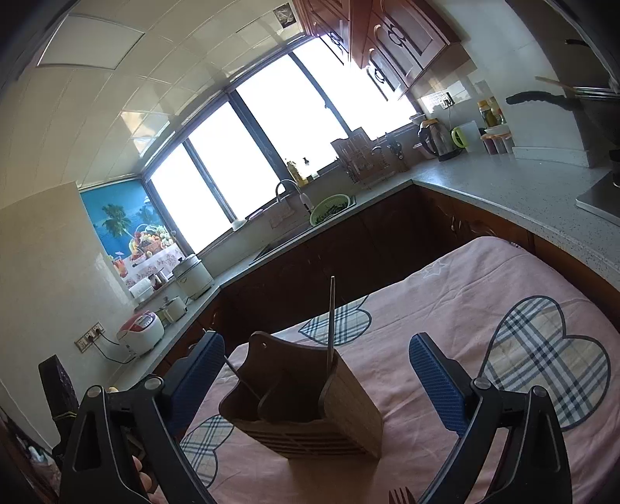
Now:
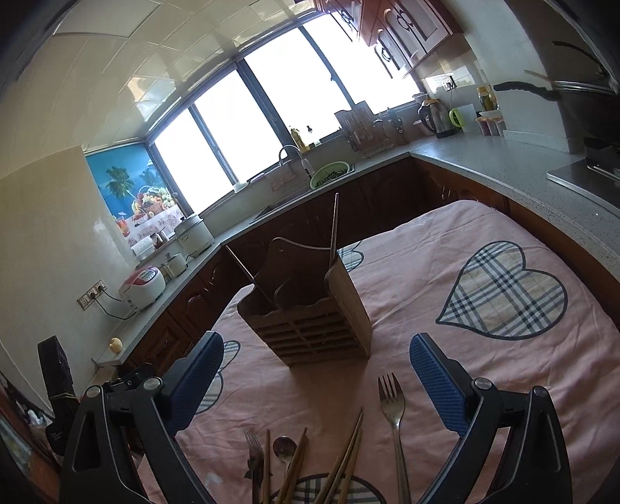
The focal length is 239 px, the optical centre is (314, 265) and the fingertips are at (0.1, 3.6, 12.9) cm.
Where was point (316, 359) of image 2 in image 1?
[316, 457]
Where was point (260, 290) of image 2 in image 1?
[247, 386]
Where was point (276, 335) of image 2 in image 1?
[268, 439]
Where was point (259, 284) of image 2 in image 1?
[244, 378]
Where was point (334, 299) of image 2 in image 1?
[333, 422]
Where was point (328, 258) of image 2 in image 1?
[325, 359]
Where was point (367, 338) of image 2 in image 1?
[376, 439]
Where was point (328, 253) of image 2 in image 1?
[325, 354]
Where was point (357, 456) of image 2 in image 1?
out of view
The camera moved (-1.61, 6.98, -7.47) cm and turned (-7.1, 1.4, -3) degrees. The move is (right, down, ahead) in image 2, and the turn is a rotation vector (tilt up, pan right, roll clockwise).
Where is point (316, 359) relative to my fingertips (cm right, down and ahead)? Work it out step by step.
Match in image 1: (316, 457)
Lens distortion: too large to triangulate
Depth by eye ≈ 31.9 cm
Right of the camera ≈ 0.2 cm
Down from the camera ≈ 13.2 cm
Offset = (right, down, depth) − fingertips = (0.2, 13.2, 31.9) − (0.1, 3.6, 12.9) = (0.1, 9.6, 19.0) cm
Between the fingers? no
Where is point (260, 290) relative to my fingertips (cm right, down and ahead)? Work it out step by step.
Match in image 1: (247, 386)
Lens distortion: too large to triangulate
Depth by eye ≈ 33.5 cm
Right of the camera ≈ -7.7 cm
Down from the camera ≈ 3.7 cm
Offset = (right, down, depth) − fingertips = (-7.7, 3.7, 33.5) − (0.1, 3.6, 12.9) = (-7.8, 0.1, 20.6) cm
Between the fingers? no
